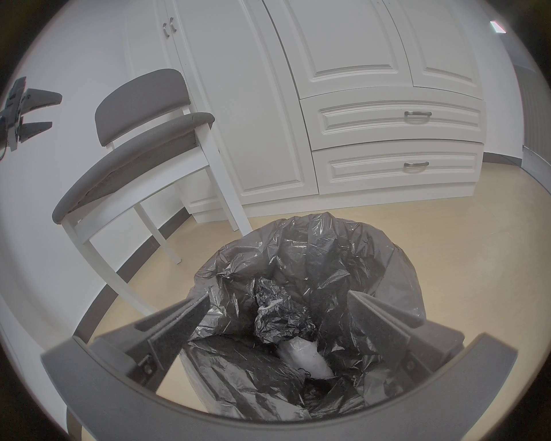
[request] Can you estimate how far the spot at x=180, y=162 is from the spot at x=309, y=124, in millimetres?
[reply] 426 millimetres.
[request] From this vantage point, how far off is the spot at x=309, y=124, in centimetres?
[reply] 44.6 centimetres.
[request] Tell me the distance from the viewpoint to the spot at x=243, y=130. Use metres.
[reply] 0.514 metres.
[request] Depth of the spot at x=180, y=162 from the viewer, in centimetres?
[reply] 21.7 centimetres.
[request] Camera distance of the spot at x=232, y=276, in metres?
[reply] 0.181 metres.
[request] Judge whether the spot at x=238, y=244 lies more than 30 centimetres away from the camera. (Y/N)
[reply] N.
